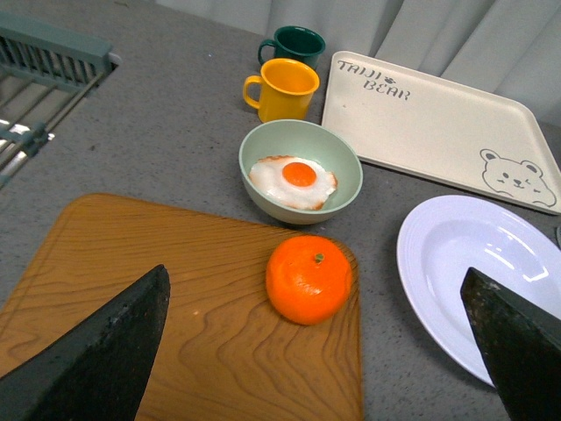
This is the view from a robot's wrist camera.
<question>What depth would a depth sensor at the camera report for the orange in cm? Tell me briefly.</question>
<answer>Seen from the camera, the orange lies at a depth of 27.7cm.</answer>
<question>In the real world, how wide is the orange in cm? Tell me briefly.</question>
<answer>The width across the orange works out to 7.3cm.</answer>
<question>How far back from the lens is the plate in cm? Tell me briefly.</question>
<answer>The distance between the lens and the plate is 39.3cm.</answer>
